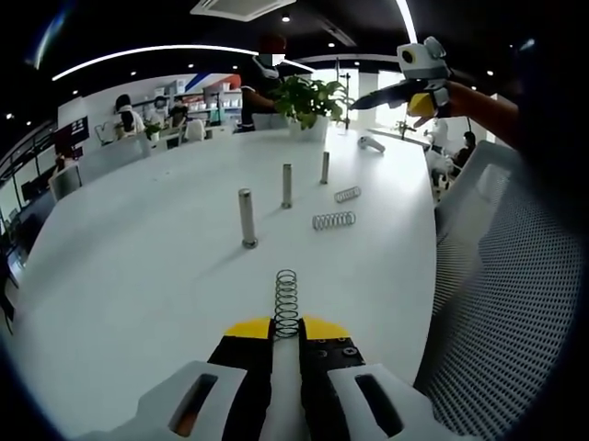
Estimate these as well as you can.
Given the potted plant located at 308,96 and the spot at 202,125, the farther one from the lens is the spot at 202,125.
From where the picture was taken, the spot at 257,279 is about 15.7cm away.
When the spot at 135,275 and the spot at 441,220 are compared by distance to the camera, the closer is the spot at 135,275.
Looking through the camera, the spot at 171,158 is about 64.3cm away.
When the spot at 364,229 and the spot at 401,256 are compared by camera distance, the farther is the spot at 364,229.
